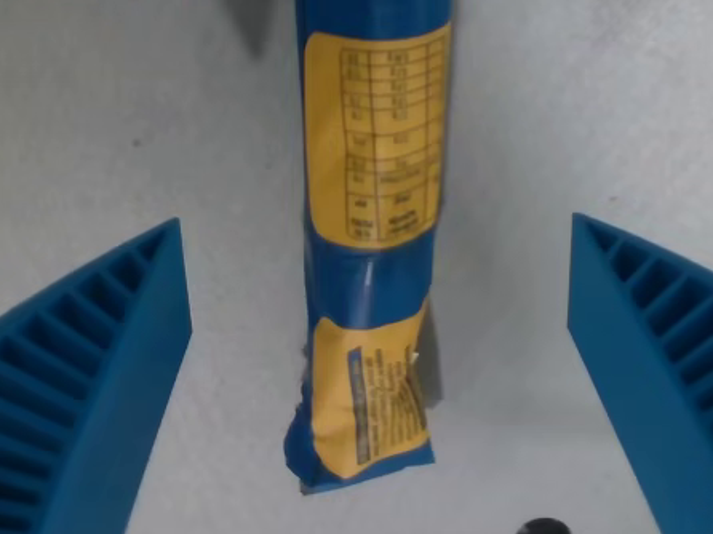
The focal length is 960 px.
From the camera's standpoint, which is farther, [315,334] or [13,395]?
[315,334]

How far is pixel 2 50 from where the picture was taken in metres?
0.236

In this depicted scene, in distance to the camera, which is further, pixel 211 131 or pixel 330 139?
pixel 211 131

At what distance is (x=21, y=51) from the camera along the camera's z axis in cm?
23.6

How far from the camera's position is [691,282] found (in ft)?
0.397

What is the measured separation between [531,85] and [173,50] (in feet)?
0.292

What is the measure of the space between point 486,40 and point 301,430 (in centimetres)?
11.2

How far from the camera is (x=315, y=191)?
224mm

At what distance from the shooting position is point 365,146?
210 mm

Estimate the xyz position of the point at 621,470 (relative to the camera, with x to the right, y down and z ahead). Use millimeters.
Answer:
(81, 62, 298)

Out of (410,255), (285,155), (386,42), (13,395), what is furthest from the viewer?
(285,155)

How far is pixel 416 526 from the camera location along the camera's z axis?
1.017 ft

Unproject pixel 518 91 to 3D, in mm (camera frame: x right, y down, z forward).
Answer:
(41, -44, 241)

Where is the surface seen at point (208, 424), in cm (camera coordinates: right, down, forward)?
(-4.4, 4.7, 29.0)

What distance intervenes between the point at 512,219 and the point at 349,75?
0.246 ft

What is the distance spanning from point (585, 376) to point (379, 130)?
0.115 meters

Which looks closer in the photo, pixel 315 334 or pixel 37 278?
pixel 315 334

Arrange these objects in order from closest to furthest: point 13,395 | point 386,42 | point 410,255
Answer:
point 13,395 → point 386,42 → point 410,255

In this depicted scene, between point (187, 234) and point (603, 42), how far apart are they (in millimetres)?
118

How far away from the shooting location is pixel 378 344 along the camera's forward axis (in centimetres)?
23.6

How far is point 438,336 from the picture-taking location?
0.905ft

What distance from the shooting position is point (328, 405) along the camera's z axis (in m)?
0.249

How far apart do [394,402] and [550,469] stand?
7.6 centimetres
